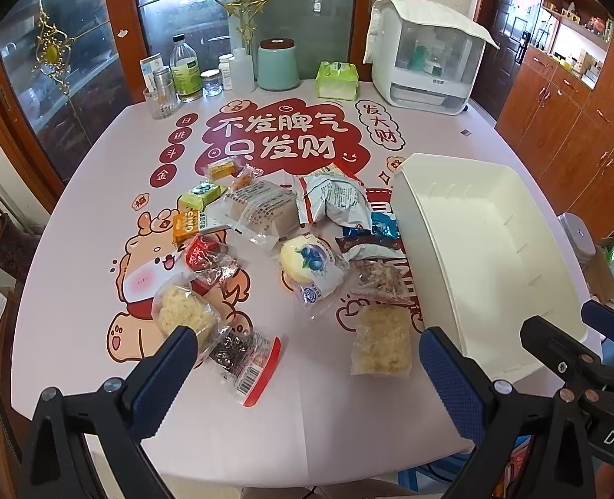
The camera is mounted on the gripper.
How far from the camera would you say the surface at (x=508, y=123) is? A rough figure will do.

approx. 1566 mm

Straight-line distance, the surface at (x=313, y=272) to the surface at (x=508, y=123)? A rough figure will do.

approx. 2353 mm

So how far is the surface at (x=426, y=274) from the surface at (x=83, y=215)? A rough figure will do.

approx. 591 mm

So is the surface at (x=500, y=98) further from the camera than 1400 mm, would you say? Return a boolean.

true

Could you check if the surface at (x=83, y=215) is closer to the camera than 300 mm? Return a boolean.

false

